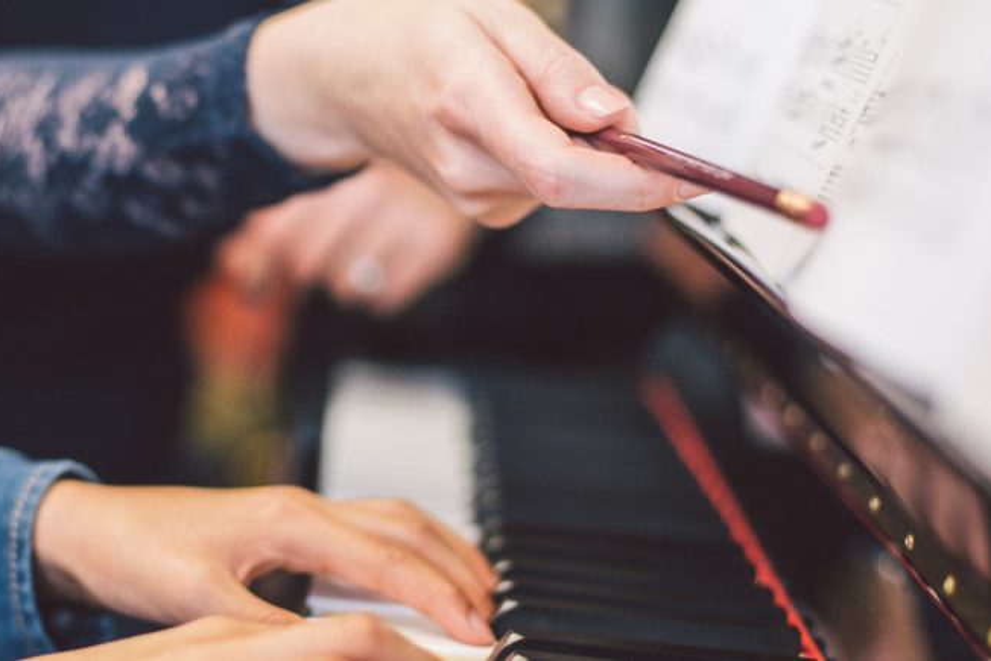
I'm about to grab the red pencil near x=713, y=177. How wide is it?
0.007 m
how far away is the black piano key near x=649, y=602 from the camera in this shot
0.641 m
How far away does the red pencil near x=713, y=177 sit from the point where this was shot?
0.537 m
